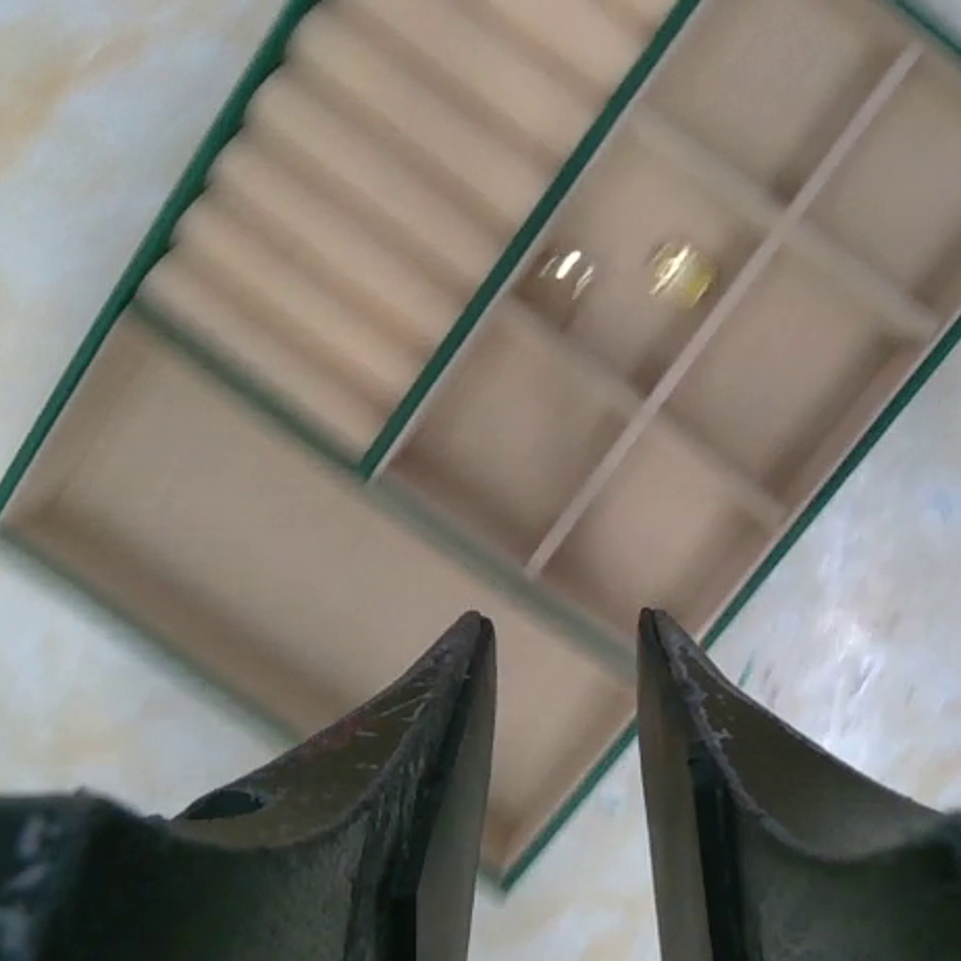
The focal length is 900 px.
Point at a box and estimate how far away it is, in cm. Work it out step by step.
Location: (383, 431)
Edge pixels: (221, 115), (812, 518)
Apparent span = √((812 − 221)² + (518 − 115)²) = 715 px
True span ≈ 15.3 cm
Depth = focal length × true span / apparent span = 900 × 15.3 / 715 = 19.3 cm
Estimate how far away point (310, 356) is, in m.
0.20
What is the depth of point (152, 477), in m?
0.22
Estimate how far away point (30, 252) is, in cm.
21.8
